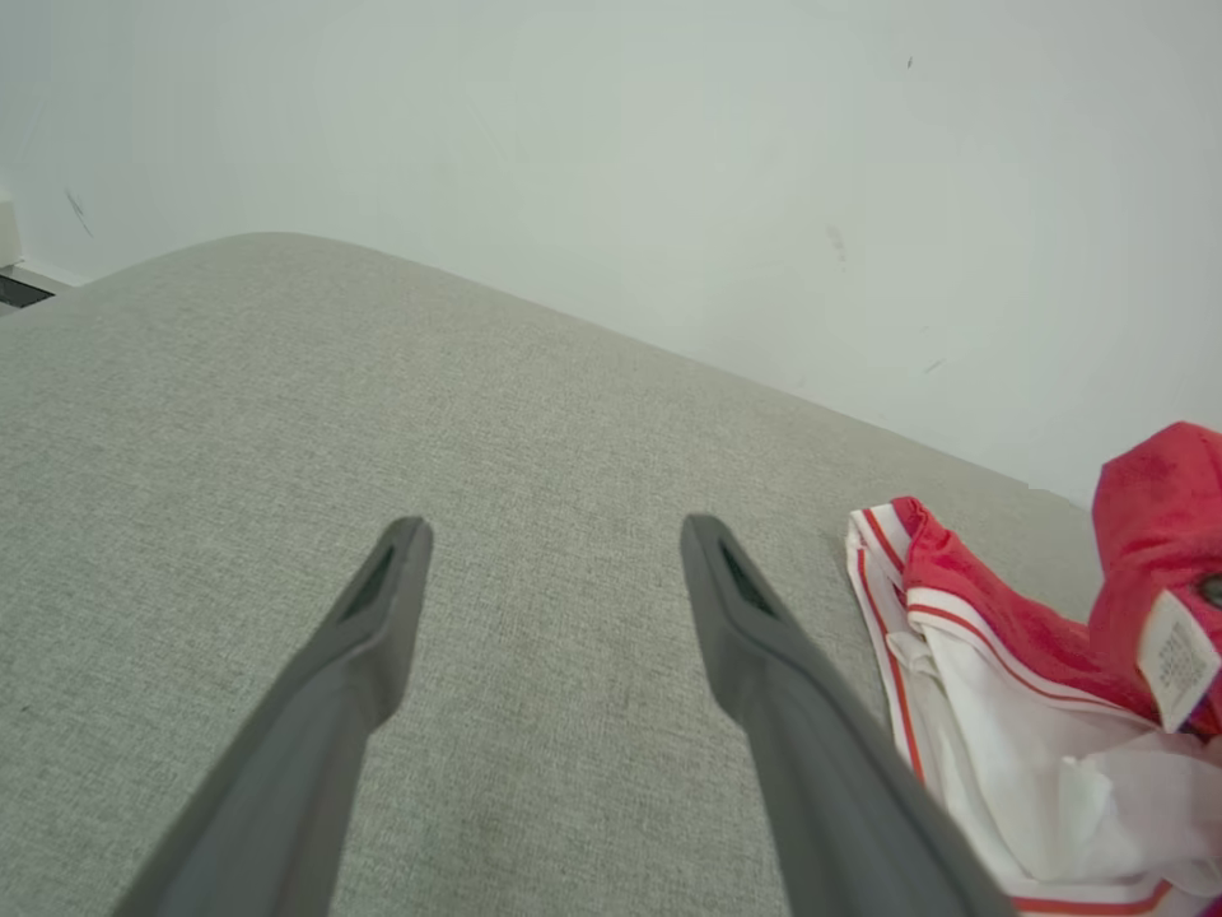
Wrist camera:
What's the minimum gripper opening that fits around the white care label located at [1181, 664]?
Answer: 19 mm
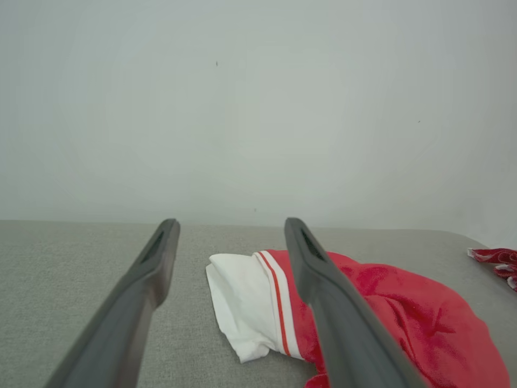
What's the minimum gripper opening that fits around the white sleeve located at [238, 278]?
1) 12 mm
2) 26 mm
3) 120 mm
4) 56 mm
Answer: 4)
